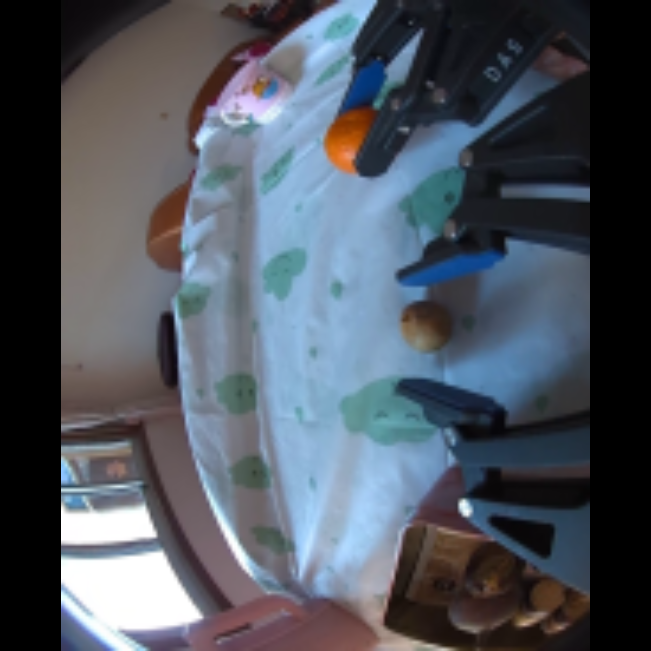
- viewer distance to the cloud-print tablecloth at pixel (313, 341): 18.2 centimeters
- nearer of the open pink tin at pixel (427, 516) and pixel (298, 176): the open pink tin at pixel (427, 516)
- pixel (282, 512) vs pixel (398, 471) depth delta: 7.7 centimeters
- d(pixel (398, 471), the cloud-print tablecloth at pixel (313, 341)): 10.8 centimeters
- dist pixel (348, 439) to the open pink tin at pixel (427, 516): 8.8 centimeters
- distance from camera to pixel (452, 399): 7.8 centimeters
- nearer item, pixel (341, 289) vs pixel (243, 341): pixel (341, 289)
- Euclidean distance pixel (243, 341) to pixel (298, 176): 17.2 centimeters
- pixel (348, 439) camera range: 15.9 centimeters
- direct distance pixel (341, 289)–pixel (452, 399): 10.9 centimeters
